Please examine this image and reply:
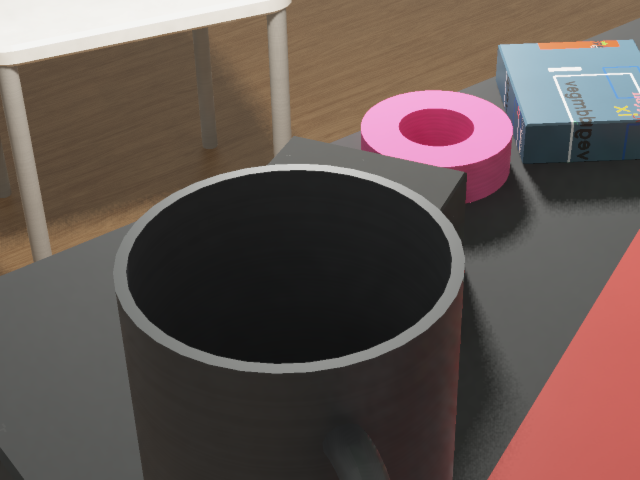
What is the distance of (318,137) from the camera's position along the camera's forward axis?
227.8cm

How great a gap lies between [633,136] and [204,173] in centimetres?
169.6

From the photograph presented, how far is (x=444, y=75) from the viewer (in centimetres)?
246.4

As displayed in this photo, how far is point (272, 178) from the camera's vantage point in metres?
0.321

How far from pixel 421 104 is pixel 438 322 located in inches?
11.02

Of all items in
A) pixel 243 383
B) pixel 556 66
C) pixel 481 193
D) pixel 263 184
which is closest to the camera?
pixel 243 383

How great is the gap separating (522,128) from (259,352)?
0.218 m

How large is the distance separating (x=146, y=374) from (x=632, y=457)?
0.596ft

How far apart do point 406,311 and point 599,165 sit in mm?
229

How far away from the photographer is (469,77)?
2454 mm

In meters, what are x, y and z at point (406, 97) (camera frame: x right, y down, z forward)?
(0.038, -0.063, 0.544)

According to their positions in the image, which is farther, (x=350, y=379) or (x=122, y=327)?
(x=122, y=327)

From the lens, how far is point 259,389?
259 millimetres

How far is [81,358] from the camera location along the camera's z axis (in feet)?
1.426

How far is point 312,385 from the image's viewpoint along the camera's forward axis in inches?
10.17

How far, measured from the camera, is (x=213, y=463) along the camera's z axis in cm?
27.7

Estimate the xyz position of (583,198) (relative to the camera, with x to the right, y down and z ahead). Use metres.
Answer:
(0.109, -0.017, 0.510)

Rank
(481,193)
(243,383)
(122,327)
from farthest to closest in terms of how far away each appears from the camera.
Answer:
(481,193) → (122,327) → (243,383)

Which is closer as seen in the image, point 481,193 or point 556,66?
point 481,193

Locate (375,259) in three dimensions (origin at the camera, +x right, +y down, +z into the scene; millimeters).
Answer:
(15, 5, 329)

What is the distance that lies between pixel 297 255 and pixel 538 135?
21.7 cm

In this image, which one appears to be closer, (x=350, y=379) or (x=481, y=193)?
(x=350, y=379)

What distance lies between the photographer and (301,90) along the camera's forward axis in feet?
7.961
